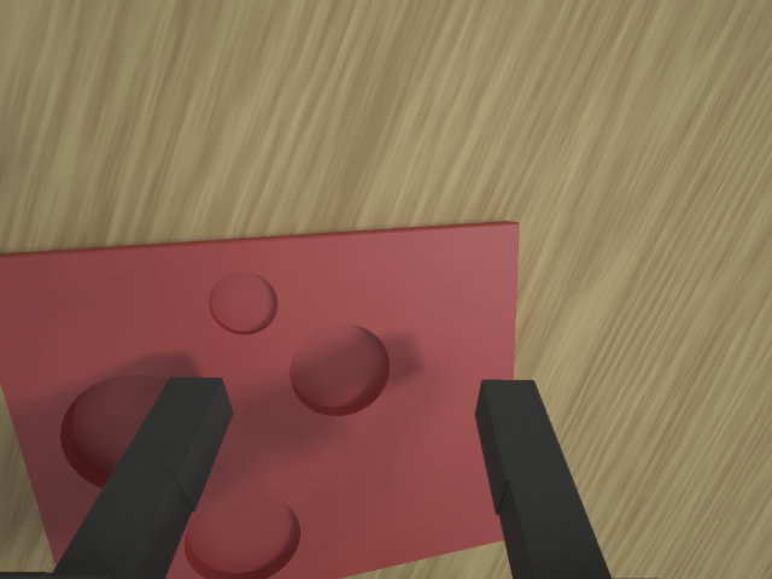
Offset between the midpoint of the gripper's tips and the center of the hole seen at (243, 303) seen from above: 3.8 centimeters
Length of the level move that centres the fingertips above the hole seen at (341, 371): 0.4 centimeters
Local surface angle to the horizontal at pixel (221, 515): 0 degrees
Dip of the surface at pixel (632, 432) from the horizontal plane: 0 degrees
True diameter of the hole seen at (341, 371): 3.5 centimeters
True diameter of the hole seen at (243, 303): 2.1 centimeters
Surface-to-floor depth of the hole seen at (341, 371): 0.6 centimeters
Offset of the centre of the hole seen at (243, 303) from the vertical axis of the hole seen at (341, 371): 4.0 centimeters
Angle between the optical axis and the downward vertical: 18 degrees
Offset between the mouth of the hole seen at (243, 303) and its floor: 0.4 centimeters
